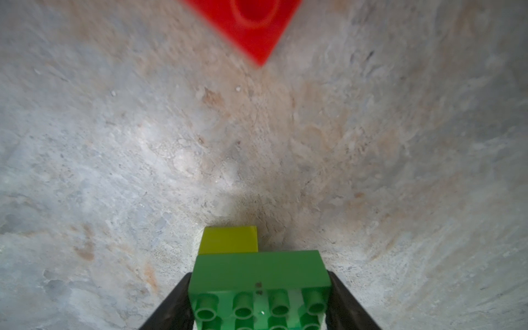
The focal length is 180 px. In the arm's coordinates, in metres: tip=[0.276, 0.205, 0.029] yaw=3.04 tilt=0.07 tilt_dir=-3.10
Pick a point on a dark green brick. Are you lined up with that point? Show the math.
Dark green brick: at (259, 274)
Going straight down, the gripper lands at: (257, 280)
Gap right in the picture: about 0.000 m
Gap up in the picture: about 0.015 m
Picture right, in the arm's axes = (cos(yaw), sin(yaw)) = (cos(3.04), sin(3.04)) = (-0.995, 0.101)
Picture up, in the arm's axes = (-sin(yaw), cos(yaw)) = (-0.101, -0.995)
Move = gap right * picture right + gap up * picture up = 0.000 * (-0.995, 0.101) + 0.015 * (-0.101, -0.995) = (-0.002, -0.015) m
New position = tip + move = (0.276, 0.205) + (-0.002, -0.015) = (0.274, 0.190) m
Distance to move = sqrt((-0.002)^2 + (-0.015)^2) = 0.015 m
Lined up (within 0.02 m)? 0.015 < 0.02, so yes
